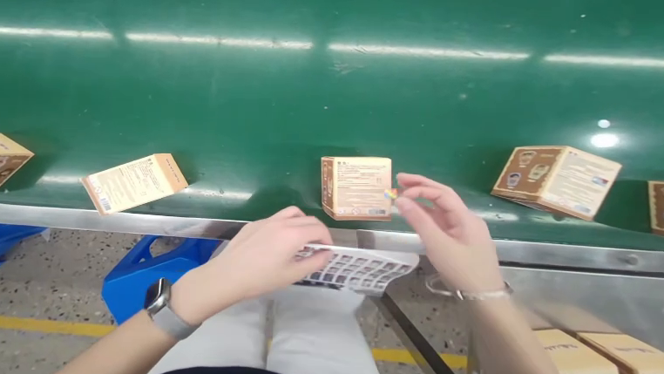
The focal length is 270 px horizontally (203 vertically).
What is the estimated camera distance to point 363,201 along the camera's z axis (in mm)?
378

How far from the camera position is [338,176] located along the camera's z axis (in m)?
0.366

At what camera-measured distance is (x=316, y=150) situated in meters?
0.426

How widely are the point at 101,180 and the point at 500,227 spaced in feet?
1.916

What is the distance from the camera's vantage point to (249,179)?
1.343 feet

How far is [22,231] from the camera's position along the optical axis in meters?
0.989

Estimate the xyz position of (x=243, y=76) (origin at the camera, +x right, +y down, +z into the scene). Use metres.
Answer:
(-0.128, -0.220, 0.368)

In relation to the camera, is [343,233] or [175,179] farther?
[343,233]

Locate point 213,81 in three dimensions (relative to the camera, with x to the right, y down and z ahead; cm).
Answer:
(-17.5, -20.9, 35.9)

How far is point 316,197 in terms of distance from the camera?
1.448 ft

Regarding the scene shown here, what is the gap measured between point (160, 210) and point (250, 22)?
1.349 feet

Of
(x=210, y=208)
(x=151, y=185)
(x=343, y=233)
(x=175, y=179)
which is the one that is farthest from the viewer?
(x=343, y=233)

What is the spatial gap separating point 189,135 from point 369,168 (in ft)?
0.873

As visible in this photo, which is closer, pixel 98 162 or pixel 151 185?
pixel 151 185

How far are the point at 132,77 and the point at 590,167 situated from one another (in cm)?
65.3

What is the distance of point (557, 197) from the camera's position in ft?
1.442

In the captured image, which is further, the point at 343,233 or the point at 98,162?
the point at 343,233

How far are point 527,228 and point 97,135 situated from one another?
687mm

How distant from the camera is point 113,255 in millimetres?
1101

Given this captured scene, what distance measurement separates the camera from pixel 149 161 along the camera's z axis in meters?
0.304

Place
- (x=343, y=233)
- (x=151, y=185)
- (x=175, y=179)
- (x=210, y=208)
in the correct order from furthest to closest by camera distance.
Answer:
(x=343, y=233) → (x=210, y=208) → (x=175, y=179) → (x=151, y=185)

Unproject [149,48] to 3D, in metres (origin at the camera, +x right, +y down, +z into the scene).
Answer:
(-0.272, -0.274, 0.321)

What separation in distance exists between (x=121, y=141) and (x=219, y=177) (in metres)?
0.175
